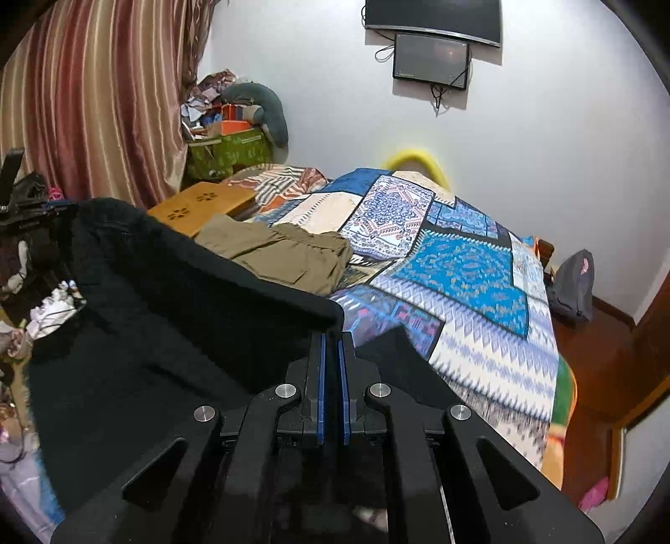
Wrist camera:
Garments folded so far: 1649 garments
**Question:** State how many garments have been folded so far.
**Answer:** So far, 1649 garments have been folded.

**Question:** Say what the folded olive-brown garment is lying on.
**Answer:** The folded olive-brown garment is lying on the bed.

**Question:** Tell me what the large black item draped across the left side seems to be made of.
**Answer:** It seems to be made of fabric.

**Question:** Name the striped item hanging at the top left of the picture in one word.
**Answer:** Curtain

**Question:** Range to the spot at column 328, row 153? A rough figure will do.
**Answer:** Approximately 62 inches

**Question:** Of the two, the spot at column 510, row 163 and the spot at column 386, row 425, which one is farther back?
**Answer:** The spot at column 510, row 163

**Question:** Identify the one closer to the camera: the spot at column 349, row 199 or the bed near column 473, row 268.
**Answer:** The bed near column 473, row 268

